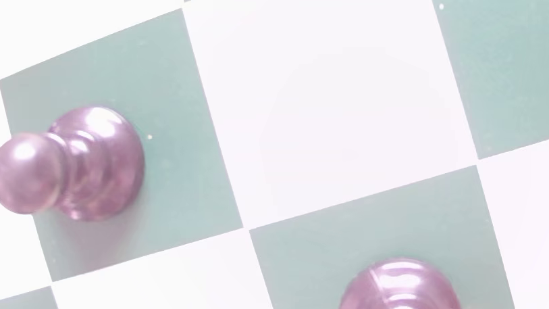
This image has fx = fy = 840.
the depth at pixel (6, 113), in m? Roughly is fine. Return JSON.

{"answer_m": 0.14}

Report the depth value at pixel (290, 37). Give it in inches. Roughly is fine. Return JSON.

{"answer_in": 5}

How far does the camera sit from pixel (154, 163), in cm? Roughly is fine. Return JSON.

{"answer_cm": 13}

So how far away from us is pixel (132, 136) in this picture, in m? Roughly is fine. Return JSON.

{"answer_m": 0.13}

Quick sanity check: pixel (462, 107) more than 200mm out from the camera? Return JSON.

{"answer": false}

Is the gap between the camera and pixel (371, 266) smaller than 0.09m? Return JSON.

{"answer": false}

